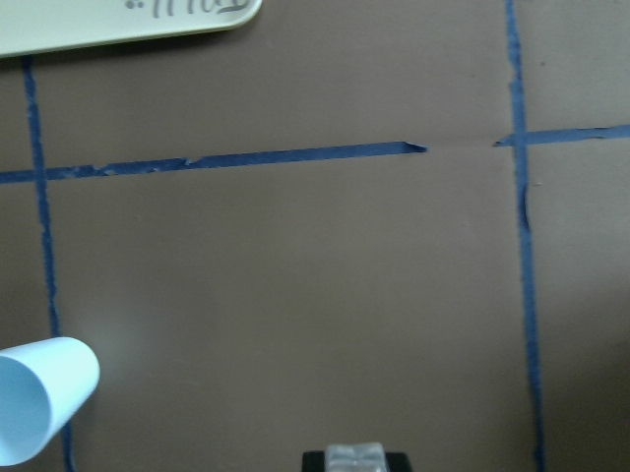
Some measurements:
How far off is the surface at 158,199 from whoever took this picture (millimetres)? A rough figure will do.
approximately 374 mm
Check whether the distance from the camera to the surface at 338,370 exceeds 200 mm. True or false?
true
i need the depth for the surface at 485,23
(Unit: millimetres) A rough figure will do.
approximately 357 mm
